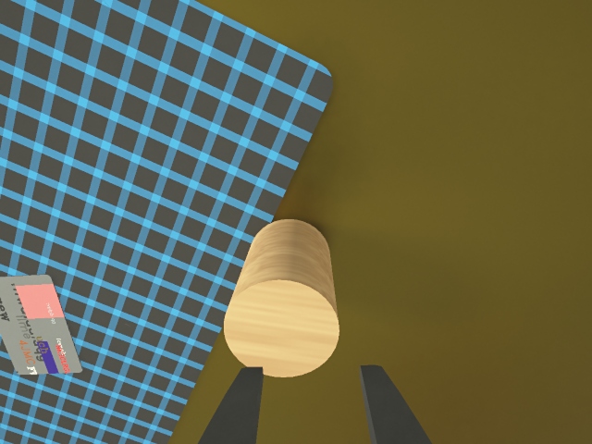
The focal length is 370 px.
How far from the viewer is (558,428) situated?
29.5 cm

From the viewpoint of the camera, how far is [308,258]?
19.1 centimetres

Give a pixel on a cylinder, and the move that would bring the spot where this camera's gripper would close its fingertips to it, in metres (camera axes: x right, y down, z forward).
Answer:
(284, 302), offset (-0.010, -0.012, 0.048)

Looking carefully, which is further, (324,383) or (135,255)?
(324,383)

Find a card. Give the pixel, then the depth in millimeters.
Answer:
(35, 326), 274 millimeters

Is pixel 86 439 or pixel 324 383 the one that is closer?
pixel 324 383

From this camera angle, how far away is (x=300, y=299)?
166 mm

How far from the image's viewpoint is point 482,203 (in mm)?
234

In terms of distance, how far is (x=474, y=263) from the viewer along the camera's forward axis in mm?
248

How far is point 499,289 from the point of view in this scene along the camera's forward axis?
254 millimetres

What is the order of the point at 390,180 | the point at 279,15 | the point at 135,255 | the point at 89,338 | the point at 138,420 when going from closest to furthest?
the point at 279,15 < the point at 390,180 < the point at 135,255 < the point at 89,338 < the point at 138,420

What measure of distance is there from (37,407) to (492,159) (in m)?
0.391

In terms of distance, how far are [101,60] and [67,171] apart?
7.3cm

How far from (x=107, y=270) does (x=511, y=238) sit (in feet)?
0.896

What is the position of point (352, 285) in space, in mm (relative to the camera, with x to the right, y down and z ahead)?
(40, 44, 257)

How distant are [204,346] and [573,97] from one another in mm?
287

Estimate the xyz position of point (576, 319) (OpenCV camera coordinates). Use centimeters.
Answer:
(19.8, 6.9, 26.0)

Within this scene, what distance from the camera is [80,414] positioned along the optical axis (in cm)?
30.4

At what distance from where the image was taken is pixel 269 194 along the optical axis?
9.22 inches
